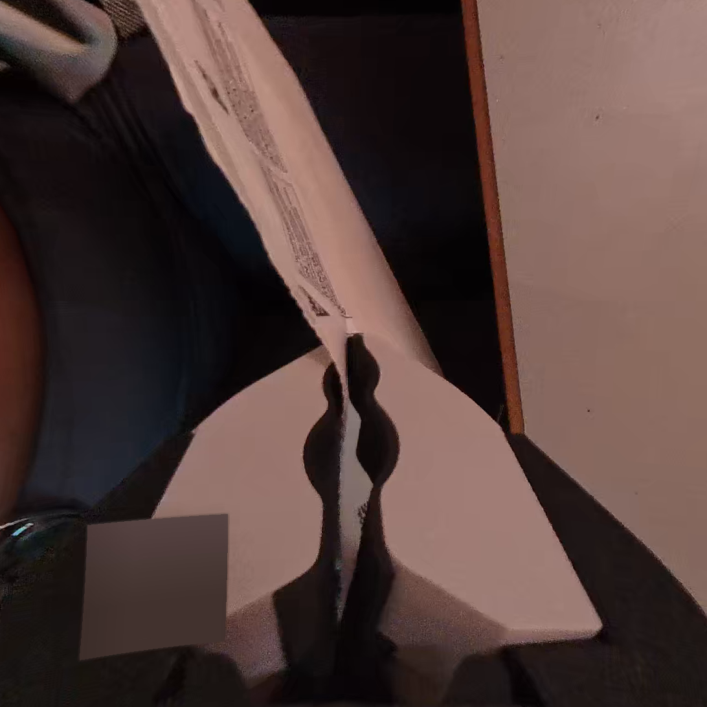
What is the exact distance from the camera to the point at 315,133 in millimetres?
147

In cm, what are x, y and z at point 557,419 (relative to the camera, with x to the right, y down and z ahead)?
(6.8, 2.3, 17.3)

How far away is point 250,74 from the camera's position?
125 mm

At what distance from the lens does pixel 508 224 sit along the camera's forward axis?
0.17 meters

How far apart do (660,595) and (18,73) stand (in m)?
0.38

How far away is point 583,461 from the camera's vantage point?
173 mm

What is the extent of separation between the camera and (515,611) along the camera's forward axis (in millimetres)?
64

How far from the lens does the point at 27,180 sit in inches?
10.25

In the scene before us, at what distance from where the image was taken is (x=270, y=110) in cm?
12.8

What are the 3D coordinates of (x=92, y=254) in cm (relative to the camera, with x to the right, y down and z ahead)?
(-13.4, -4.9, 27.2)

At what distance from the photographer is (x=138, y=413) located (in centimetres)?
28.8

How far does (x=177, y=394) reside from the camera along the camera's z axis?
1.006 feet

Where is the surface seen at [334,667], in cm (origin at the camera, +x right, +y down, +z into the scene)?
(-0.9, 14.8, 23.4)
